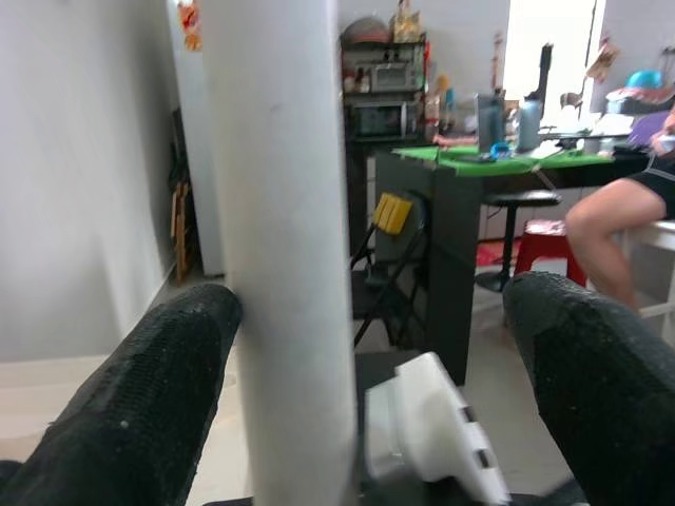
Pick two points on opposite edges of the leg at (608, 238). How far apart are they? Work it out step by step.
Real size ~ 25.5 cm
Edge pixels: (594, 283), (627, 179)
Size in the image = sqrt((627 - 594)**2 + (283 - 179)**2) = 109 px
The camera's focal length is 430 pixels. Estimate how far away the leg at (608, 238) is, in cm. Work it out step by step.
Distance from the camera = focal length * real size / size in the image = 430 * 25.5 / 109 = 100.6 cm
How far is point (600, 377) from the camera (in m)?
0.07
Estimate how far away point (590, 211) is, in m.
1.01
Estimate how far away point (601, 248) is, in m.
1.01
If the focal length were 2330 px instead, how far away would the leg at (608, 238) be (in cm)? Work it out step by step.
Distance from the camera = focal length * real size / size in the image = 2330 * 25.5 / 109 = 545.1 cm
